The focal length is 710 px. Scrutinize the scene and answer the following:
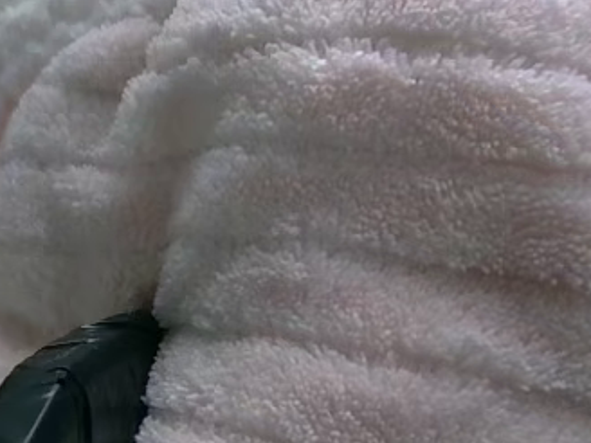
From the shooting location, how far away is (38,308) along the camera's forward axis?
0.104 m

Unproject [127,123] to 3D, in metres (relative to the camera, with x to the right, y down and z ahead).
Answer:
(-0.022, -0.013, 0.096)

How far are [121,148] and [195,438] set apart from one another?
41mm

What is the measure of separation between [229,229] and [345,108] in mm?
19

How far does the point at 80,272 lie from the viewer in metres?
0.100

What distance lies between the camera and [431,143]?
75 millimetres

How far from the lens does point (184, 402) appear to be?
78 millimetres

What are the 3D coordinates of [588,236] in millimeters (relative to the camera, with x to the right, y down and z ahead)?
(30, 2, 71)

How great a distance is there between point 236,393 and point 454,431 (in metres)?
0.023

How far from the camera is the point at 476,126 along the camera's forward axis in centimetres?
7.4

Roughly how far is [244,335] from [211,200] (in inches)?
0.65

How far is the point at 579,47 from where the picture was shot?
77 millimetres

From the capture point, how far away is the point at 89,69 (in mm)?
104

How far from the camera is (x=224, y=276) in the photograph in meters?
0.082

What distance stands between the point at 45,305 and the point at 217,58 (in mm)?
45

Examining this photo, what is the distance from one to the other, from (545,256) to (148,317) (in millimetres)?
49

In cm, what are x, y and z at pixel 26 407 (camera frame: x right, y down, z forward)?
(-2.6, 1.8, 6.9)

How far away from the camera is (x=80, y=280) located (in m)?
0.101
